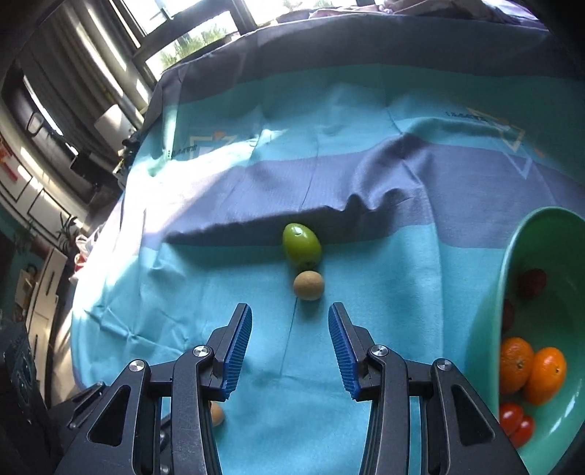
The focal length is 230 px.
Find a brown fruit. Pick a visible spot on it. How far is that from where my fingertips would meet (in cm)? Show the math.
Where the fingertips would meet: pixel (293, 312), depth ≈ 12.9 cm
Brown fruit: pixel (308, 285), depth ≈ 18.3 cm
Ahead = object depth − fingertip depth = 18.3 − 12.9 = 5.4 cm
Right of the fingertips ≈ 1.3 cm
Down from the fingertips ≈ -0.8 cm
Straight-line distance = √(ahead² + right² + down²) = √(5.4² + 1.3² + (-0.8)²) = 5.6 cm
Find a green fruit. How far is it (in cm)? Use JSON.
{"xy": [301, 245], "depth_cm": 19.6}
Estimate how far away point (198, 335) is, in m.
0.206
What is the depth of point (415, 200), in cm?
17.0
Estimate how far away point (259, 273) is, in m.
0.226
